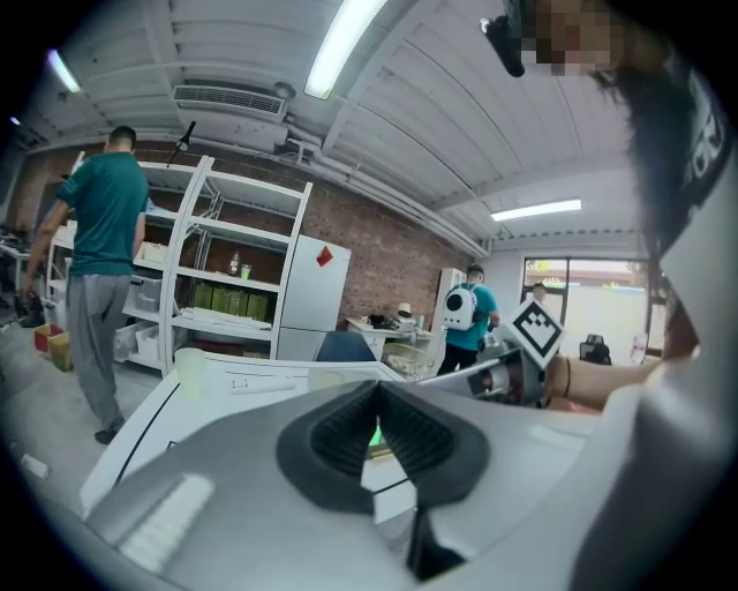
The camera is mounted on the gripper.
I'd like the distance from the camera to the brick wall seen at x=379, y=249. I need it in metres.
2.57 m.
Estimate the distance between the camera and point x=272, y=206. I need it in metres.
1.66 m.
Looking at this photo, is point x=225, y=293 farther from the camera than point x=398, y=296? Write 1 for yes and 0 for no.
0
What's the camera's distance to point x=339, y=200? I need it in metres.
2.21 m.
